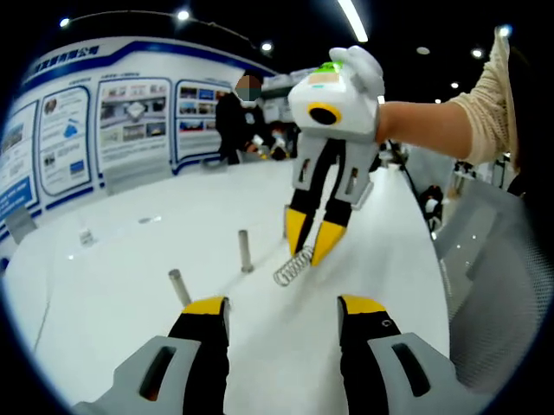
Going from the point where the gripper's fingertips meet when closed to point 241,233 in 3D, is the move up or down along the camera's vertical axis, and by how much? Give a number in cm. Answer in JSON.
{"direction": "up", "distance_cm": 3.3}

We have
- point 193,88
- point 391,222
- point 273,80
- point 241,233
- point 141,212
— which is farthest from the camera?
point 273,80

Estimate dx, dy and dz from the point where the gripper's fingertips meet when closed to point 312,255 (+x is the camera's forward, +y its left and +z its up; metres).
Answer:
(0.057, -0.027, 0.016)

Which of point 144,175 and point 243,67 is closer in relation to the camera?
point 144,175

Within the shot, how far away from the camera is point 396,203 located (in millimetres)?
491

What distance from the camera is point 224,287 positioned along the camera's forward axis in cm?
19.8

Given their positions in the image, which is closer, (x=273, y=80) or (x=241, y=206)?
(x=241, y=206)

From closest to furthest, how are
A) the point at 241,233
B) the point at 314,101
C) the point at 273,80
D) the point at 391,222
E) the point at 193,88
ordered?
the point at 314,101 < the point at 241,233 < the point at 391,222 < the point at 193,88 < the point at 273,80

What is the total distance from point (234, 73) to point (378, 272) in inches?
124.60

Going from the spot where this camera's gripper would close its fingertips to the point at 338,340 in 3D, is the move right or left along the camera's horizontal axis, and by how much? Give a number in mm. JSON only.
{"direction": "right", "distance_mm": 49}

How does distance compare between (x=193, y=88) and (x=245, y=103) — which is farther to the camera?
(x=193, y=88)

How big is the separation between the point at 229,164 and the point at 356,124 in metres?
1.459

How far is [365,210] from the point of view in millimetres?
431

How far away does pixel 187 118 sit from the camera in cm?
190.0

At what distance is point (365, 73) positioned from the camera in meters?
0.094

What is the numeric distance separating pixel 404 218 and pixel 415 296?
27.9 centimetres

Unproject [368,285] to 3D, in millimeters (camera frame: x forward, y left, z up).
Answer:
(195, -108, -91)

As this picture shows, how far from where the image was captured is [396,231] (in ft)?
1.063

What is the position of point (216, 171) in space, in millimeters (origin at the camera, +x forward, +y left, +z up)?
(978, 357, 228)

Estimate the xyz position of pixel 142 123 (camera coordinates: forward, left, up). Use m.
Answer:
(1.426, 1.521, 0.981)

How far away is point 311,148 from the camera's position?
6.98 inches

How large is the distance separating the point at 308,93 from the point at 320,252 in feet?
0.444

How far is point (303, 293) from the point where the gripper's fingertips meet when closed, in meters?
0.086

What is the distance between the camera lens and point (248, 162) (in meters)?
1.452

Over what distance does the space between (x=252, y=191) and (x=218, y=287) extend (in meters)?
0.428

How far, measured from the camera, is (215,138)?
7.740 feet

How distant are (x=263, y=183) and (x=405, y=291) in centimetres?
60.9
